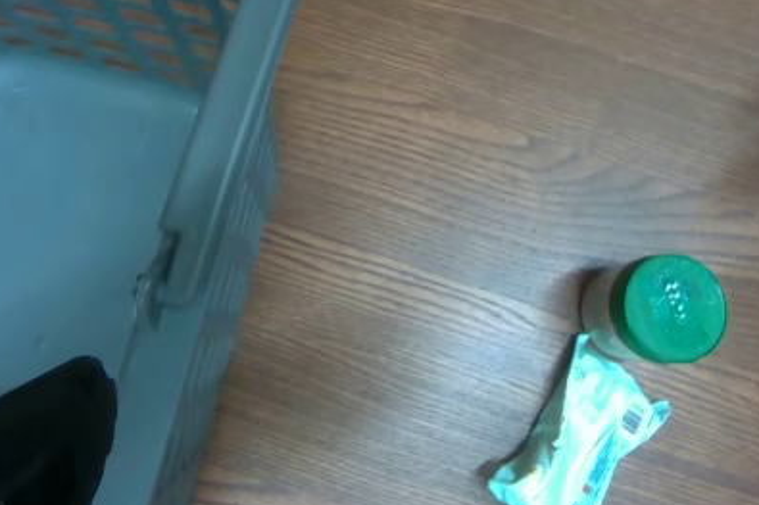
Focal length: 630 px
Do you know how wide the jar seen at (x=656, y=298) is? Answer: 2.5 inches.
